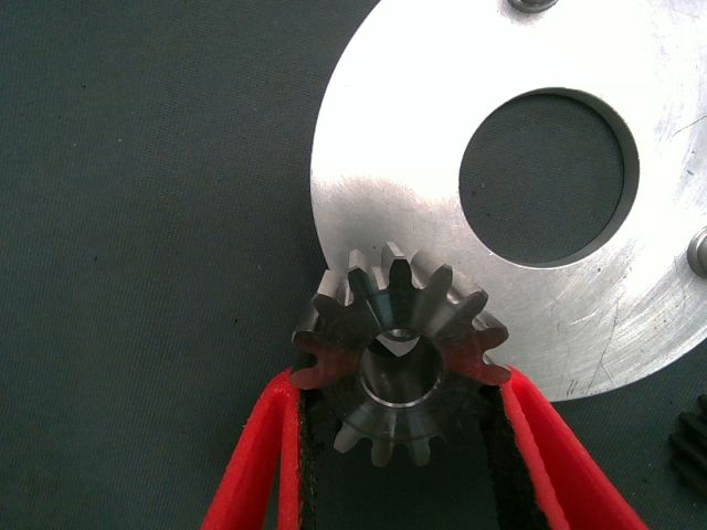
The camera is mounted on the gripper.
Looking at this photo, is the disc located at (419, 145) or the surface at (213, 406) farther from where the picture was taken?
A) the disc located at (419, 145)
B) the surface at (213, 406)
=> B)
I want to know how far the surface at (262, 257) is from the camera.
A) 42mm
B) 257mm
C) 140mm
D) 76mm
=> C)
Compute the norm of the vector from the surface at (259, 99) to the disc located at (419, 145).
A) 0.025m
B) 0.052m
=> B)
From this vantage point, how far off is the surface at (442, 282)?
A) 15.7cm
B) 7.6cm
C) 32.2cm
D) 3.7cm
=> B)
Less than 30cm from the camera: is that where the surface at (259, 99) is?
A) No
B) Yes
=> B)
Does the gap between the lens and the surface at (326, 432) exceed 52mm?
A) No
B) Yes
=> B)
